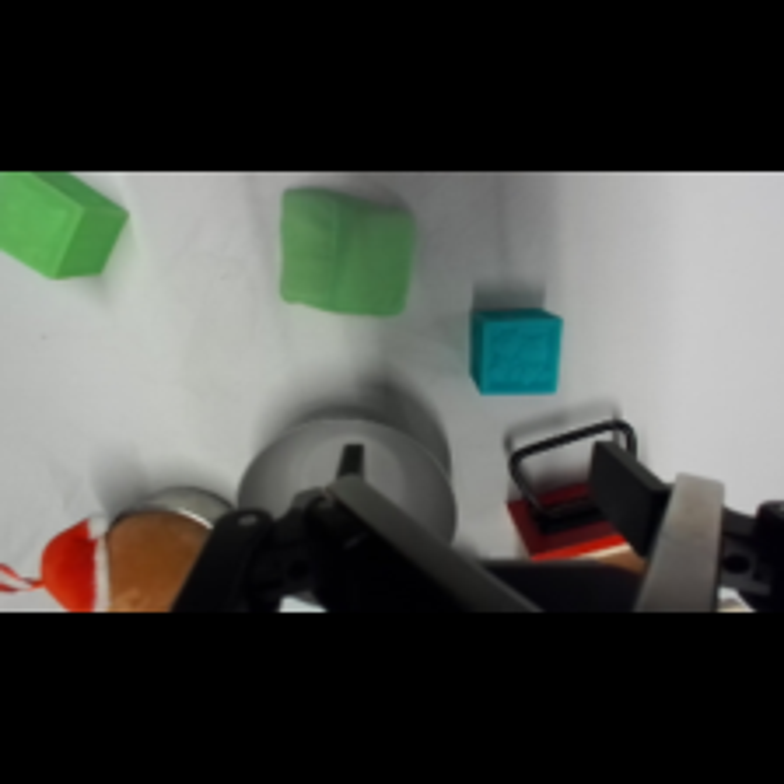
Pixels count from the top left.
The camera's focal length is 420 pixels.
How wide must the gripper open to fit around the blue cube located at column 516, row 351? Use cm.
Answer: 5.9 cm
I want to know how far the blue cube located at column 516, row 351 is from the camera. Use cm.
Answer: 30.1 cm
